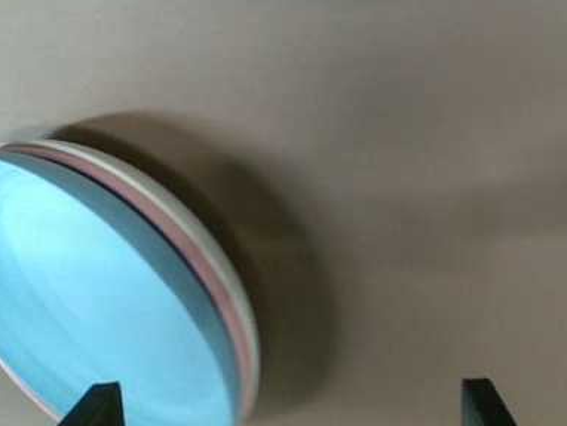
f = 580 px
Operator: How much farther away does the blue plate at (x=64, y=296) sit than the point at (x=465, y=123)?
Robot: 0.14m.
Operator: In three-dimensional space, how far apart are the point at (x=95, y=152) and the blue plate at (x=64, y=296)?
Robot: 0.11m.
Operator: What's the distance to the point at (x=552, y=282) from the camera position?
Robot: 0.23m.
Operator: Report the depth value at the point at (x=524, y=423).
Robot: 0.27m.
Operator: How distant is the point at (x=524, y=423) from the point at (x=465, y=123)?
Robot: 0.15m.
Operator: i need the depth for the point at (x=95, y=152)
Robot: 0.27m.
